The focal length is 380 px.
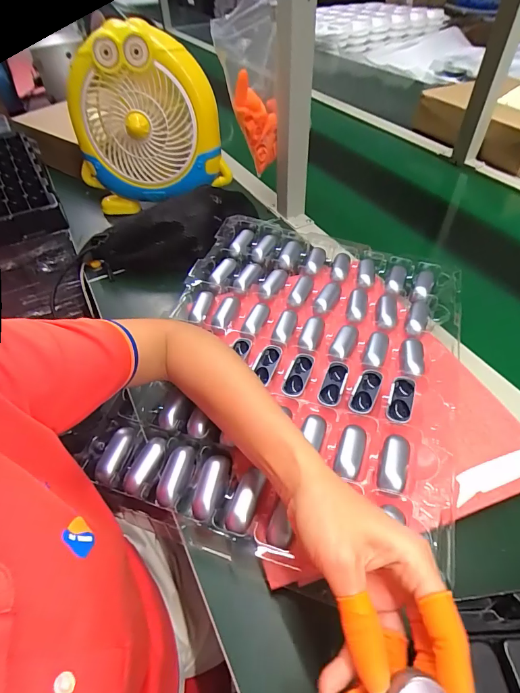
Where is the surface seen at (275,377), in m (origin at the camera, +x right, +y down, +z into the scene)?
(0.017, 0.034, 0.412)

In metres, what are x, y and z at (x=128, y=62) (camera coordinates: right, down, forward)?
(-0.191, -0.414, 0.554)

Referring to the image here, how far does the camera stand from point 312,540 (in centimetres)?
21.3

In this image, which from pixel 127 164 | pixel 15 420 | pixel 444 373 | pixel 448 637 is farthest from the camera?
pixel 127 164

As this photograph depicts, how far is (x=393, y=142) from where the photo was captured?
0.936 metres

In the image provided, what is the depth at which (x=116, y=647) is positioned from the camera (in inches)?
9.79

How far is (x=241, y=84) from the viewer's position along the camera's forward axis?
22.20 inches

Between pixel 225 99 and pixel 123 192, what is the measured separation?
1.092 m

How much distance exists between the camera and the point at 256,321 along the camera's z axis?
0.462 meters

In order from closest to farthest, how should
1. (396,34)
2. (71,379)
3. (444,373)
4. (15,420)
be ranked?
(15,420)
(71,379)
(444,373)
(396,34)

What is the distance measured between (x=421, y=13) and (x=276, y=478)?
2.263 m

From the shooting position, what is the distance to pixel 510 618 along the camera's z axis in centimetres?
27.9

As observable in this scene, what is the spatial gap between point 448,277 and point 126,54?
1.817ft

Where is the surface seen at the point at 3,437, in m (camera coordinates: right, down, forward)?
(-0.163, 0.058, 0.242)

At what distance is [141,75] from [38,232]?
0.936 feet

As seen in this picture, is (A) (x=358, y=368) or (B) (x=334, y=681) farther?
(A) (x=358, y=368)

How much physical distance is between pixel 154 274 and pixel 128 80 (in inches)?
11.43

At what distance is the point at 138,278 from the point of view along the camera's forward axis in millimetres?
604

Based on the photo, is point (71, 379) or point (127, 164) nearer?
point (71, 379)

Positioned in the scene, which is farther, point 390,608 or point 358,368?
point 358,368

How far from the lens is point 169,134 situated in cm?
61.3

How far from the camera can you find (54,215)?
0.601 m

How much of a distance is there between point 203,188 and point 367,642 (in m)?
0.608
